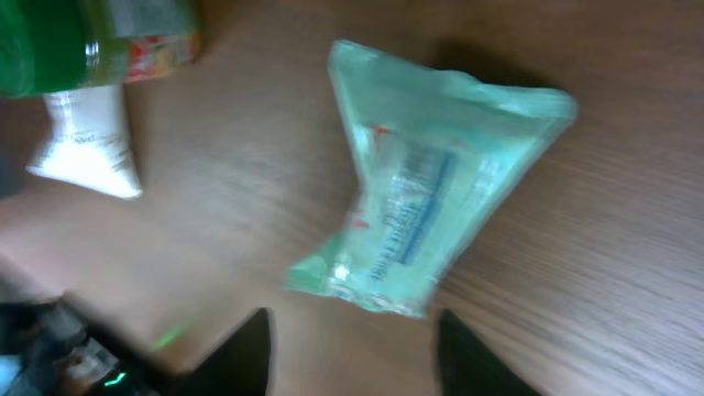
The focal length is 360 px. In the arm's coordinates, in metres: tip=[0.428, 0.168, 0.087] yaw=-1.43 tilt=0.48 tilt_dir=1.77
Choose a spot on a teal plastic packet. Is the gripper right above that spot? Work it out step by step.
Teal plastic packet: pixel (451, 133)
Where the gripper would land: (411, 238)
Offset right in the picture ≈ 0.008 m
Offset up in the picture ≈ 0.039 m
Picture right, in the arm's axes = (cos(yaw), sin(yaw)) = (cos(-1.43), sin(-1.43)) = (0.140, -0.990)
Picture up, in the arm's axes = (-sin(yaw), cos(yaw)) = (0.990, 0.140)
Move = offset right × picture right + offset up × picture up = 0.008 × (0.140, -0.990) + 0.039 × (0.990, 0.140) = (0.040, -0.002) m
Target = tip + move = (0.428, 0.168) + (0.040, -0.002) = (0.468, 0.166) m
Distance to move = √(0.040² + (-0.002)²) = 0.040 m
Lined up (within 0.02 m)? 0.040 ≥ 0.02, so no
